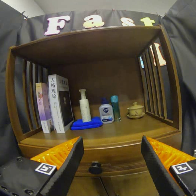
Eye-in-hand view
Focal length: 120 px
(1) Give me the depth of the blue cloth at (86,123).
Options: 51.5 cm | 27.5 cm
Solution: 51.5 cm
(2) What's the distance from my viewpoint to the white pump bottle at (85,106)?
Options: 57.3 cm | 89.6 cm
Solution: 57.3 cm
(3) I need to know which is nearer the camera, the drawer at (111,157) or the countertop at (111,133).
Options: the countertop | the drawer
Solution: the drawer
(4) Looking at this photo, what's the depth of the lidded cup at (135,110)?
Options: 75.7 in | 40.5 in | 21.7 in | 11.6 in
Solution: 21.7 in
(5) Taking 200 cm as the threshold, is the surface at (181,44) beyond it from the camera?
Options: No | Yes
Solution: No
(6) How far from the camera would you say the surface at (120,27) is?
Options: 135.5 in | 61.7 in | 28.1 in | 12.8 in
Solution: 12.8 in
